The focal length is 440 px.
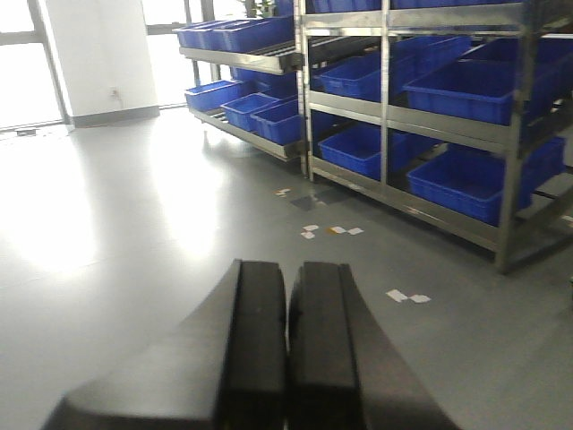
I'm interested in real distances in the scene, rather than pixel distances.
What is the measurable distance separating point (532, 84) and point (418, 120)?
456 millimetres

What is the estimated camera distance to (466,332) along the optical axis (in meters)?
1.43

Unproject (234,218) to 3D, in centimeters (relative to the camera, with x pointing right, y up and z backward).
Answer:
(-22.8, -12.7, -239.7)

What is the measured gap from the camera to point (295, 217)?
2.34 meters

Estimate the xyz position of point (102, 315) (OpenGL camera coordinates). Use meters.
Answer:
(-0.657, -0.458, -1.685)

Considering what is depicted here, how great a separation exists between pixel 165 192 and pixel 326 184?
102.7 cm

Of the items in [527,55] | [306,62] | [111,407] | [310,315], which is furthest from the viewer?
[306,62]

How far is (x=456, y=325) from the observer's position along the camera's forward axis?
1.47 m

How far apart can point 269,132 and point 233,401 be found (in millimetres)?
2820

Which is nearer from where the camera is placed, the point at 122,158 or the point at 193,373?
the point at 193,373

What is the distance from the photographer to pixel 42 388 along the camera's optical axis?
4.489ft

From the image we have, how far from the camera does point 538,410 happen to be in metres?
1.14

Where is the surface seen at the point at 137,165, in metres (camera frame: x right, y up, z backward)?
(-1.062, 0.226, -3.400)

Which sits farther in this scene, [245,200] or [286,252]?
[245,200]

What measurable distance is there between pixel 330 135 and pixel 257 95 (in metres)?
0.80

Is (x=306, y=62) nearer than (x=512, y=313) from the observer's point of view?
No

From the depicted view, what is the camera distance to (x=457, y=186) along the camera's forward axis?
2079 mm

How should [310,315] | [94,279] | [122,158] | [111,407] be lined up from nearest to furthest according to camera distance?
1. [111,407]
2. [310,315]
3. [94,279]
4. [122,158]

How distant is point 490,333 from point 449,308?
0.16 m

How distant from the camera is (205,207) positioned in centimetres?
257.3

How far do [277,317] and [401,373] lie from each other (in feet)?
0.09

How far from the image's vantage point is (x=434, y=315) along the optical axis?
4.993 ft

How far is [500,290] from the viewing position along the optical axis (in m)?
1.61
